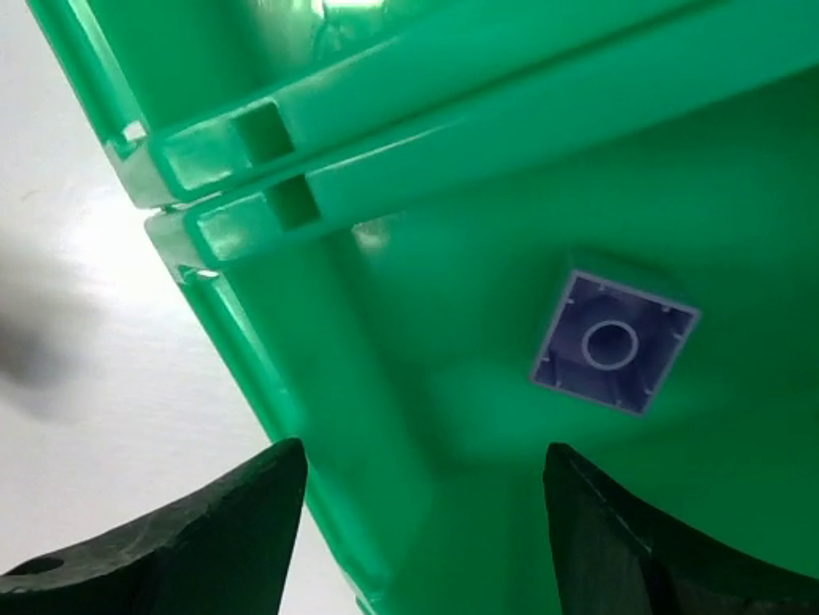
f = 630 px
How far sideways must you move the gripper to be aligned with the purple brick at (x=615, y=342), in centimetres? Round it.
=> right: 5 centimetres
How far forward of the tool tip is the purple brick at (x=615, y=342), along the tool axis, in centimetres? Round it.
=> approx. 4 centimetres
